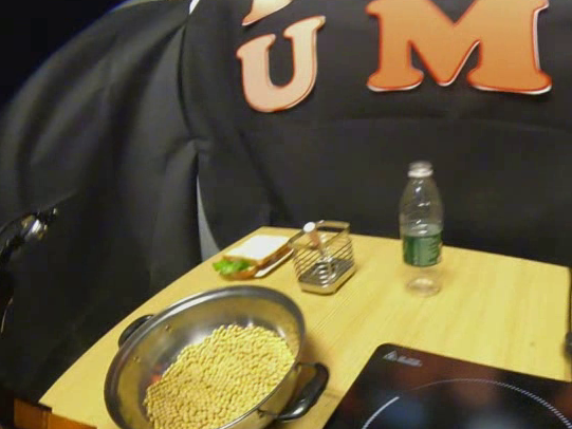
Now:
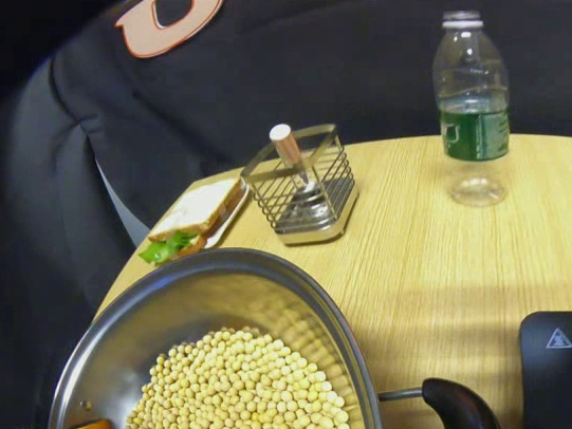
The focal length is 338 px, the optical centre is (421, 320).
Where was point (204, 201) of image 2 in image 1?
[264, 246]
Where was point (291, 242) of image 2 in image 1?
[304, 289]
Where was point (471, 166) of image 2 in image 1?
[423, 270]
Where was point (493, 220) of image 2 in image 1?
[420, 305]
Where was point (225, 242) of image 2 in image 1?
[268, 277]
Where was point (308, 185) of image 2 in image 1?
[325, 258]
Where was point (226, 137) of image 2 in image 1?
[292, 200]
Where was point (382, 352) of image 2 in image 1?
[318, 354]
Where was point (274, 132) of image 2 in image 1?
[307, 227]
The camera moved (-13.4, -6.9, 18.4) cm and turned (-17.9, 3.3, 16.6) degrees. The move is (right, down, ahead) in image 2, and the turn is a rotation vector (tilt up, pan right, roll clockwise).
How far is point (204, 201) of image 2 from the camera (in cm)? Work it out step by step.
In image 1: (264, 246)
Lens distortion: too large to triangulate
Estimated depth: about 35.5 cm
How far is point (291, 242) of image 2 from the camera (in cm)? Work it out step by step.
In image 1: (304, 289)
Lens distortion: too large to triangulate
Estimated depth: about 33.3 cm
